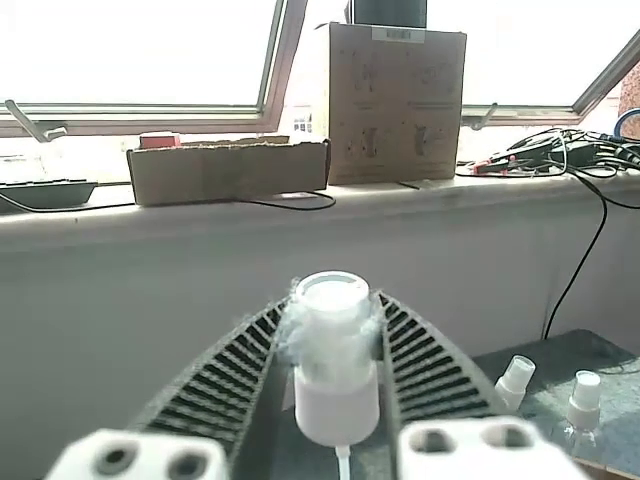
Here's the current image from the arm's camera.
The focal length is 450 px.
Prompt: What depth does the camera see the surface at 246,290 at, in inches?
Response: About 19.3 inches from the camera.

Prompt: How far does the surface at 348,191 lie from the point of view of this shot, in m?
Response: Approximately 0.529 meters.

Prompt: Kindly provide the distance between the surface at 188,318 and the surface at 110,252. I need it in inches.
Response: Just about 4.0 inches.

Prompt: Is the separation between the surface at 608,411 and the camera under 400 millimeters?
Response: no

